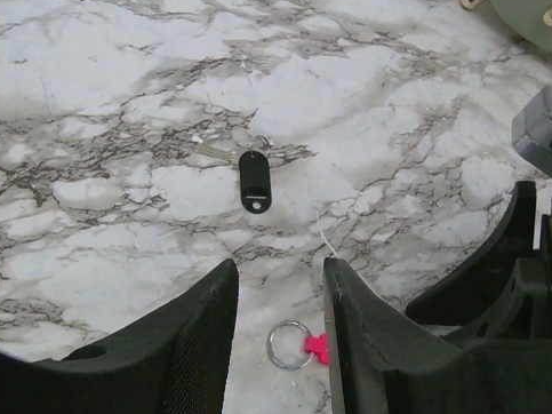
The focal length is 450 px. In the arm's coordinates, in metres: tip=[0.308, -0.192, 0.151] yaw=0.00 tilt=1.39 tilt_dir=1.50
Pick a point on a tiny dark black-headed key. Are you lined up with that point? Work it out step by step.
Tiny dark black-headed key: pixel (256, 194)
Going straight down, the gripper lands at: (209, 351)
Error right in the picture: about 0.023 m
Error up in the picture: about 0.108 m
Picture right, in the arm's axes = (cos(yaw), sin(yaw)) = (cos(0.00), sin(0.00)) = (1.000, 0.000)
Picture up, in the arm's axes = (-sin(yaw), cos(yaw)) = (0.000, 1.000)
Move = error right * picture right + error up * picture up = 0.023 * (1.000, 0.000) + 0.108 * (0.000, 1.000) = (0.023, 0.108) m
Target = tip + move = (0.308, -0.192) + (0.023, 0.108) = (0.331, -0.084) m
Distance to move = sqrt(0.023^2 + 0.108^2) = 0.110 m
Lined up (within 0.02 m)? 0.110 >= 0.02, so no
